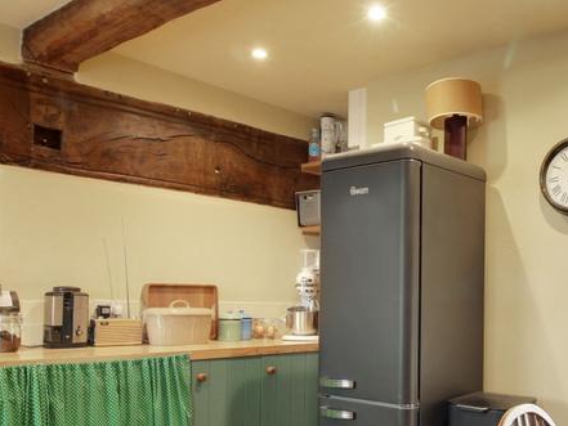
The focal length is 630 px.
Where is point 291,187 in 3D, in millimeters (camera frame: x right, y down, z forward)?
(79, -172, 4641)

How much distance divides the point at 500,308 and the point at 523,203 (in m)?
0.56

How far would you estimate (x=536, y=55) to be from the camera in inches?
127

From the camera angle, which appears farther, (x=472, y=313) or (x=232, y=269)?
(x=232, y=269)

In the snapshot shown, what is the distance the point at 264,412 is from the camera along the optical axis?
3.34 m

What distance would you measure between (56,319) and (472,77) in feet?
8.15

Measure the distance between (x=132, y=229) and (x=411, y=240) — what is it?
178cm

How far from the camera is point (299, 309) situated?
398cm

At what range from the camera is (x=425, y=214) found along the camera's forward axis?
2.86 meters

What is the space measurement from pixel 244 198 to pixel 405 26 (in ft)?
5.40

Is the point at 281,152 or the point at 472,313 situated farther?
the point at 281,152

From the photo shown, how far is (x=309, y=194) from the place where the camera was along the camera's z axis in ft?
14.4

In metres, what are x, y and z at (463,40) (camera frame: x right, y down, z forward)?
(0.95, -0.91, 3.34)

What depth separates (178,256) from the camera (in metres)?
4.01

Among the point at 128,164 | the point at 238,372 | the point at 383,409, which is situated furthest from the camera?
the point at 128,164

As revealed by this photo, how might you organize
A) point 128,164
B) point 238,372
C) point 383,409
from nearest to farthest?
point 383,409
point 238,372
point 128,164

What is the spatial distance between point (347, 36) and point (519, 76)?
3.03 ft

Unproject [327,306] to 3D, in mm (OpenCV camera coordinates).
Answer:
(214, 453, 3048)

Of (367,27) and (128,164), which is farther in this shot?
(128,164)

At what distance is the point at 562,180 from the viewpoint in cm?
298

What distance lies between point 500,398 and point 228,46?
2.36 metres

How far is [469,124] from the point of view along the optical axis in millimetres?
3384

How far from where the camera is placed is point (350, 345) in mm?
2920
